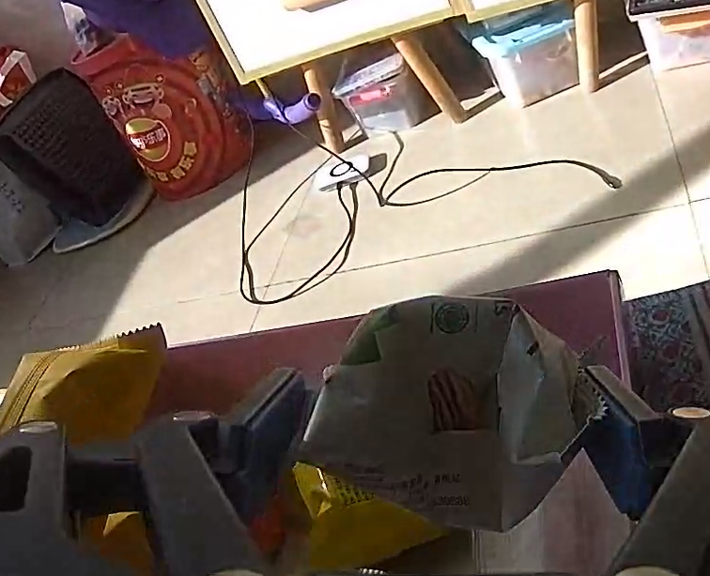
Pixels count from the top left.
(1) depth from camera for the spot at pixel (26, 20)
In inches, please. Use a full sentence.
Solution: In camera coordinates, the spot at pixel (26, 20) has a depth of 55.6 inches.
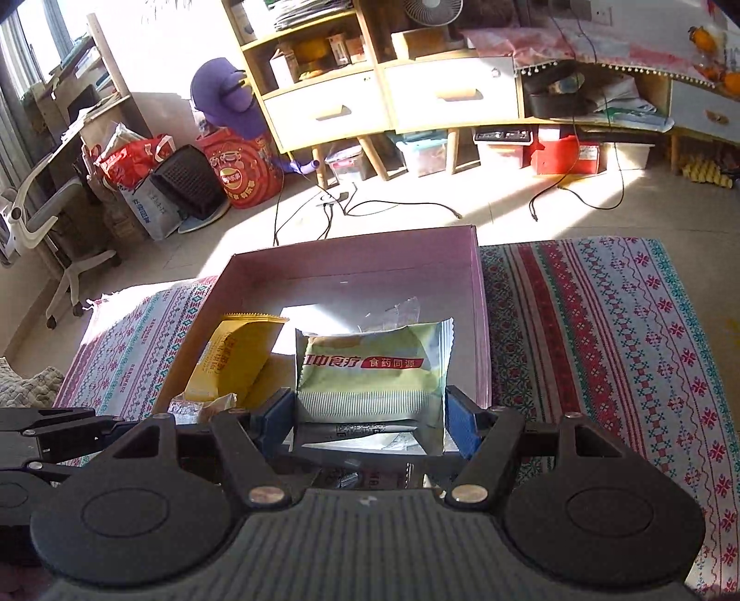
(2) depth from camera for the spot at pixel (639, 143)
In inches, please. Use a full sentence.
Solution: In camera coordinates, the spot at pixel (639, 143) has a depth of 28.8 inches.
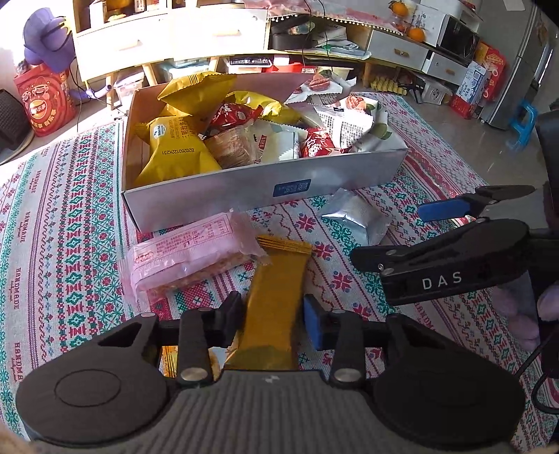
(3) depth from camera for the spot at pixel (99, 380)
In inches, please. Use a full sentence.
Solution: In camera coordinates, the spot at pixel (99, 380) has a depth of 1.9 inches.
